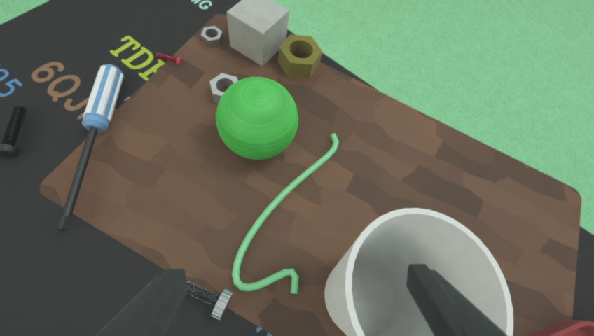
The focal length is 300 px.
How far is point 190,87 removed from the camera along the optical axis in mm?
288

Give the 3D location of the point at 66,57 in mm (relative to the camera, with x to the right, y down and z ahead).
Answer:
(-223, -106, 285)

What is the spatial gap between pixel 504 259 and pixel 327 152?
17.9cm

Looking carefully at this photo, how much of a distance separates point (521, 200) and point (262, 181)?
0.807ft

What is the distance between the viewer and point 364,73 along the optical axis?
4.815 feet

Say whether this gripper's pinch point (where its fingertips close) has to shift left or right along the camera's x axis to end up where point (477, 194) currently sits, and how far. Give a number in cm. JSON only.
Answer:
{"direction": "right", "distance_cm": 17.1}

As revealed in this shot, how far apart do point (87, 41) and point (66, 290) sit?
23.5 centimetres

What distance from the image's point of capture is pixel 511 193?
0.28 m

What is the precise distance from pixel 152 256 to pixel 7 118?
17.9cm

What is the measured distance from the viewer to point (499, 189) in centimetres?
28.3

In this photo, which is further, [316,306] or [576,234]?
[576,234]

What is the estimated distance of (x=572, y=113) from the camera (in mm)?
1529

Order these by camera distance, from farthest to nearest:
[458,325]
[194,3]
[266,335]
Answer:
[194,3], [266,335], [458,325]

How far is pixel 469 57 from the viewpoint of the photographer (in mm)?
1609

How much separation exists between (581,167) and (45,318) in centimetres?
192.7

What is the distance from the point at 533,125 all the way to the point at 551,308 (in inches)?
62.41

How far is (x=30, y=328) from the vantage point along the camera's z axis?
7.67 inches

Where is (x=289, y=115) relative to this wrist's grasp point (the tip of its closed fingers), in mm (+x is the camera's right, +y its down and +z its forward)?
(-6, -71, 140)

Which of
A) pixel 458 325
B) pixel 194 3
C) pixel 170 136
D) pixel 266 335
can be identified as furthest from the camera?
pixel 194 3

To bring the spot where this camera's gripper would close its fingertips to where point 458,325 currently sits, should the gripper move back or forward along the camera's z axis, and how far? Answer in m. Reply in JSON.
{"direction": "back", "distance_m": 0.023}

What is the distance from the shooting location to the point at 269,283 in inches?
8.66

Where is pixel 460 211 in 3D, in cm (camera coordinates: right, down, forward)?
(14.9, 4.0, 26.8)

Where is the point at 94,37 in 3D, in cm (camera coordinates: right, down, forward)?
(-20.5, -13.1, 29.9)

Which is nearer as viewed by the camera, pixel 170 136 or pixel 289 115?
pixel 289 115

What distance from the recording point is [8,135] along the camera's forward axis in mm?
235

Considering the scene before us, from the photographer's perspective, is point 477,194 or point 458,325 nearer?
point 458,325

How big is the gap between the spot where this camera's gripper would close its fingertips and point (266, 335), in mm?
155
